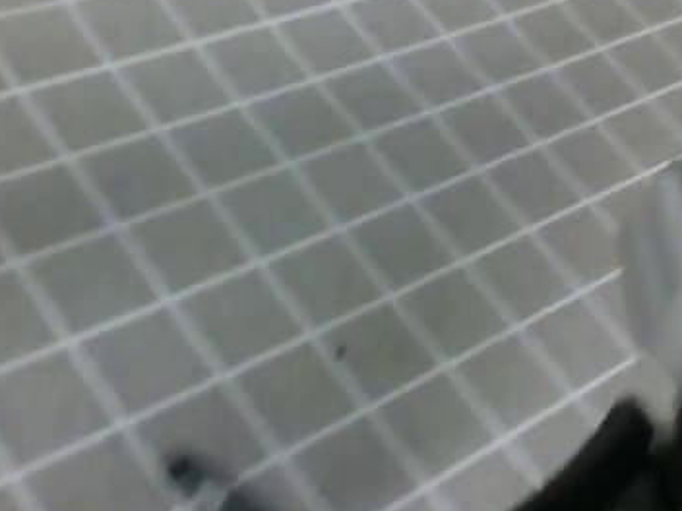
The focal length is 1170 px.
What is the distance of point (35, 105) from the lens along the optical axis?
1.739ft

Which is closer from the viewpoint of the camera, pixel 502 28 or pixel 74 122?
pixel 74 122

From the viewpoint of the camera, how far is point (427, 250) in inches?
22.84

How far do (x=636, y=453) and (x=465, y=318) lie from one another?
0.784ft

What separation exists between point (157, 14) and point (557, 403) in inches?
10.96

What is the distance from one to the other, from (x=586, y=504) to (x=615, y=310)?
0.945ft

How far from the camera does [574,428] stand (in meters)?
0.550

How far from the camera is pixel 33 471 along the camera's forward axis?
1.388ft

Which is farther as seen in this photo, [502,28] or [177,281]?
[502,28]

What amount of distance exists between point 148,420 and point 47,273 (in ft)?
0.251

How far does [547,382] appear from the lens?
0.560 meters

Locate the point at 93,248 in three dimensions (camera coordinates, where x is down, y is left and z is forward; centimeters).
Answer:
(-0.3, 10.6, 49.6)

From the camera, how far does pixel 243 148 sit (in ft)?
1.870

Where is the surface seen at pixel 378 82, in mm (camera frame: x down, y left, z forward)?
(-94, -20, 642)

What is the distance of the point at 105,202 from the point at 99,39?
4.05 inches

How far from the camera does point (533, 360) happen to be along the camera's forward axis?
56.5 centimetres

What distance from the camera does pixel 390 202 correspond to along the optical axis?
59.0 cm

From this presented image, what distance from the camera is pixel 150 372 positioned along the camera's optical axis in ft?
1.545

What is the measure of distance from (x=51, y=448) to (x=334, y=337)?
5.68 inches

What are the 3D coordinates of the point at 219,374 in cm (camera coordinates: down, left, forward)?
(5.0, 5.0, 48.5)

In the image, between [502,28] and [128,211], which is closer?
[128,211]
